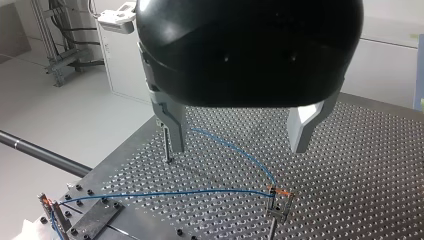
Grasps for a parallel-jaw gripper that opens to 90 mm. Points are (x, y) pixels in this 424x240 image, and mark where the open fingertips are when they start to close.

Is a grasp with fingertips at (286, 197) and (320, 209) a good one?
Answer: No

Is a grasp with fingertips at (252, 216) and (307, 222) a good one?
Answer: No

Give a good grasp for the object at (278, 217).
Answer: [[255, 201], [301, 215]]

